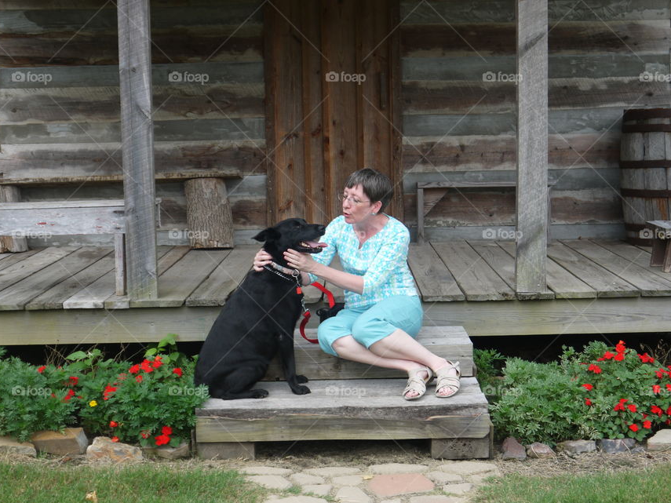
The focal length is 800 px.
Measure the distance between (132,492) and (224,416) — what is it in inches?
29.7

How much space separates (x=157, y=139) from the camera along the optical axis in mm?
7669

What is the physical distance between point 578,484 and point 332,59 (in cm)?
482

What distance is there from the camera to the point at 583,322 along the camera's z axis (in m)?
5.69

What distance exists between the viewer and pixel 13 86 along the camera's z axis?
7.65m

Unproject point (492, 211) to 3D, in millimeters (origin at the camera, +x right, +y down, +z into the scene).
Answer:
(1536, -392, 7838)

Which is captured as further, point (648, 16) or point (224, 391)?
point (648, 16)

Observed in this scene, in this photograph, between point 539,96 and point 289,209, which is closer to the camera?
point 539,96

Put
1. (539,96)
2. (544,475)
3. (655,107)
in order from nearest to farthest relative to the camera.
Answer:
(544,475)
(539,96)
(655,107)

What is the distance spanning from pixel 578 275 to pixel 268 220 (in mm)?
3073

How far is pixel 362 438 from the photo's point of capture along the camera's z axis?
4564mm

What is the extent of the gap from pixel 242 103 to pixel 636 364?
14.3ft

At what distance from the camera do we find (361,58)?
757 cm

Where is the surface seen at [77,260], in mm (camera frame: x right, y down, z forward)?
(-2321, 78, 7173)

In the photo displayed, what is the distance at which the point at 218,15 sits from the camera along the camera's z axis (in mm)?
7509

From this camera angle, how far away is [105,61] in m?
7.60

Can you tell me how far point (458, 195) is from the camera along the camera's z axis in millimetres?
7828

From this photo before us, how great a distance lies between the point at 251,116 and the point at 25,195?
7.69 feet

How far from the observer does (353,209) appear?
181 inches

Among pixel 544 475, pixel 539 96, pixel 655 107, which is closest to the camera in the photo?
pixel 544 475

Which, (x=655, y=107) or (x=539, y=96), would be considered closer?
(x=539, y=96)

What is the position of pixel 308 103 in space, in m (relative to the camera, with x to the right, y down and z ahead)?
(-0.26, -1.42, 7.65)

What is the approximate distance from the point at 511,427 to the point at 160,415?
2.04m
